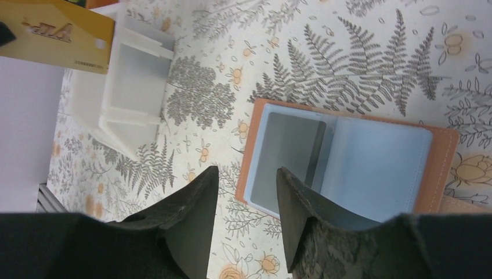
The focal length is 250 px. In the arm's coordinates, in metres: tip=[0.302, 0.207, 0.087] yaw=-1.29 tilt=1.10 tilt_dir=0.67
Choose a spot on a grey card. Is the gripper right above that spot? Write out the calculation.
Grey card: pixel (290, 154)
Where the gripper would land: (307, 170)
Gap right in the image ≈ -0.009 m
Gap up in the image ≈ 0.014 m
Image right, in the arm's axes = (cos(yaw), sin(yaw)) = (cos(-1.29), sin(-1.29)) = (0.277, -0.961)
Image up, in the arm's axes = (-sin(yaw), cos(yaw)) = (0.961, 0.277)
Move = gap right × image right + gap up × image up = -0.009 × (0.277, -0.961) + 0.014 × (0.961, 0.277) = (0.011, 0.013) m
Target = tip + move = (0.302, 0.207) + (0.011, 0.013) = (0.313, 0.220) m
Distance to move = √(0.011² + 0.013²) = 0.017 m
Lined up (within 0.02 m)? 0.017 < 0.02, so yes
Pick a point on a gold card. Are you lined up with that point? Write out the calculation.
Gold card: pixel (54, 35)
Where the gripper would land: (307, 170)
Gap right in the image ≈ -0.155 m
Gap up in the image ≈ 0.115 m
Image right, in the arm's axes = (cos(yaw), sin(yaw)) = (cos(-1.29), sin(-1.29)) = (0.277, -0.961)
Image up, in the arm's axes = (-sin(yaw), cos(yaw)) = (0.961, 0.277)
Move = gap right × image right + gap up × image up = -0.155 × (0.277, -0.961) + 0.115 × (0.961, 0.277) = (0.068, 0.181) m
Target = tip + move = (0.302, 0.207) + (0.068, 0.181) = (0.370, 0.388) m
Distance to move = √(0.068² + 0.181²) = 0.193 m
Lined up (within 0.02 m)? 0.193 ≥ 0.02, so no
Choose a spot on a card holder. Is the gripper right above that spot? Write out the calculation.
Card holder: pixel (444, 157)
Where the gripper would land: (307, 170)
Gap right in the image ≈ 0.095 m
Gap up in the image ≈ 0.009 m
Image right, in the arm's axes = (cos(yaw), sin(yaw)) = (cos(-1.29), sin(-1.29)) = (0.277, -0.961)
Image up, in the arm's axes = (-sin(yaw), cos(yaw)) = (0.961, 0.277)
Move = gap right × image right + gap up × image up = 0.095 × (0.277, -0.961) + 0.009 × (0.961, 0.277) = (0.035, -0.089) m
Target = tip + move = (0.302, 0.207) + (0.035, -0.089) = (0.337, 0.118) m
Distance to move = √(0.035² + (-0.089)²) = 0.096 m
Lined up (within 0.02 m)? 0.096 ≥ 0.02, so no
